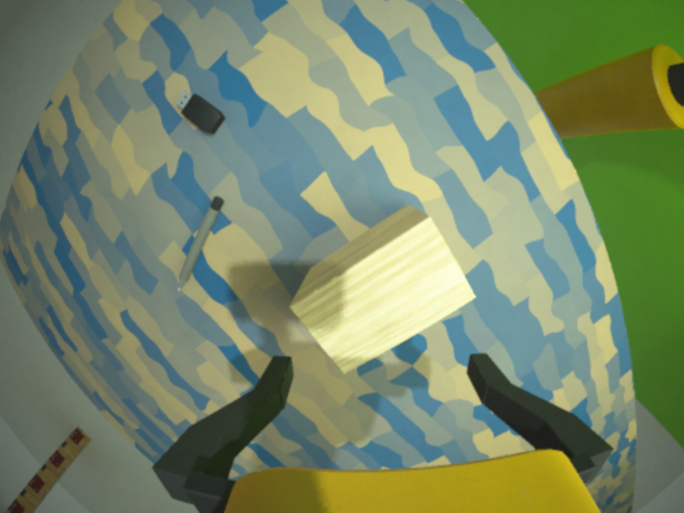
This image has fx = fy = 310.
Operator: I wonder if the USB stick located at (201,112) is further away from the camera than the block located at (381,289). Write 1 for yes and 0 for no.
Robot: 1
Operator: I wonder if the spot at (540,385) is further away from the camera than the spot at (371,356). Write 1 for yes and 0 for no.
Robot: 1
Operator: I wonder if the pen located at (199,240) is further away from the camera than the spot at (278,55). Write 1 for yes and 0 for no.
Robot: 1
